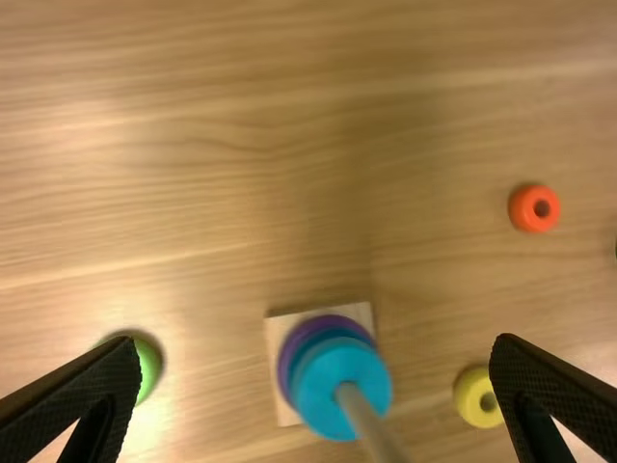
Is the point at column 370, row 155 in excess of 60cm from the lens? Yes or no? No
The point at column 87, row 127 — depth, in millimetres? 277
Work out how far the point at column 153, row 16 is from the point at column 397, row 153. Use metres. 0.221
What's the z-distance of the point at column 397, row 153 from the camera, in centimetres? 32.3
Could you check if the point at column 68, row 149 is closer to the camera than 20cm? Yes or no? No
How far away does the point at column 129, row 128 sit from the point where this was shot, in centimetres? 28.3
